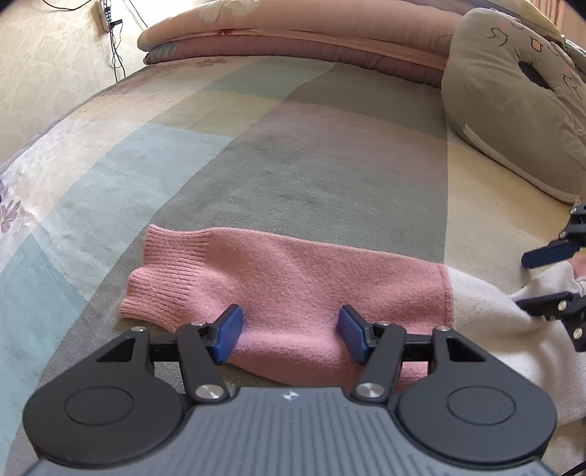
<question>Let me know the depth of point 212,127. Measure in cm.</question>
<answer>Roughly 31.2cm</answer>
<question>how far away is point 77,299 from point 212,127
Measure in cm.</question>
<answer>Roughly 25.2cm</answer>
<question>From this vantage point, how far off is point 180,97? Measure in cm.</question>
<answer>Roughly 40.1cm</answer>
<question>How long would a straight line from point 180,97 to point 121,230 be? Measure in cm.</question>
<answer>Roughly 31.8cm</answer>
